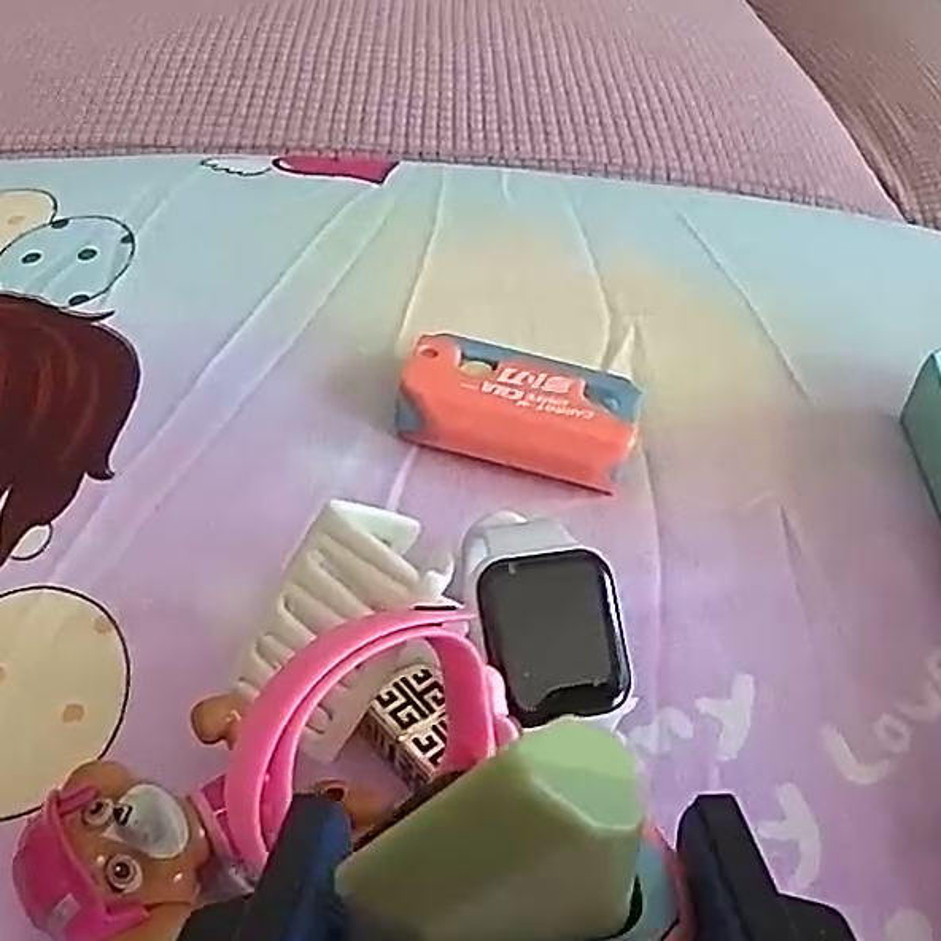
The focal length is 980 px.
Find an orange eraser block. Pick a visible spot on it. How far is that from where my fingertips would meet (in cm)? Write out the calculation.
Where the fingertips would meet: pixel (502, 828), depth ≈ 13.1 cm
Orange eraser block: pixel (477, 401), depth ≈ 27.2 cm
Forward = object depth - fingertip depth = 27.2 - 13.1 = 14.1 cm
Right of the fingertips ≈ -0.7 cm
Down from the fingertips ≈ -8.3 cm
Distance = √(forward² + right² + down²) = √(14.1² + (-0.7)² + (-8.3)²) = 16.4 cm
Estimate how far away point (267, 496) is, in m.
0.263
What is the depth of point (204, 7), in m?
0.482
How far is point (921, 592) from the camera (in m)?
0.270
